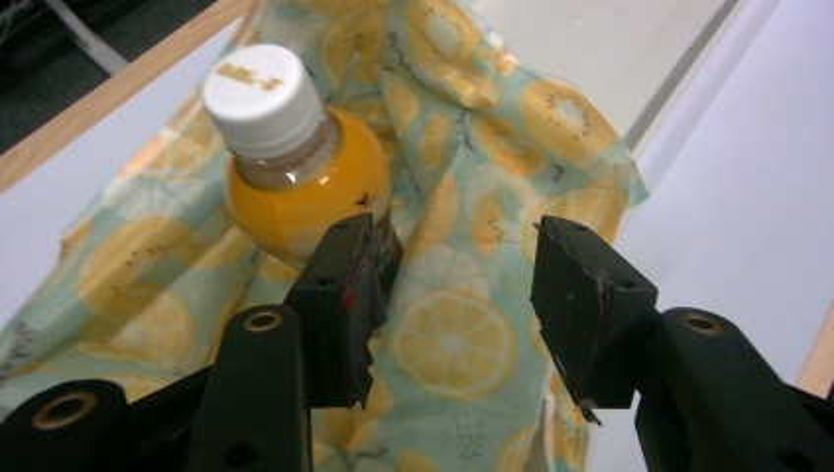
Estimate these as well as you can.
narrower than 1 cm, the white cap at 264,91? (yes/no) no
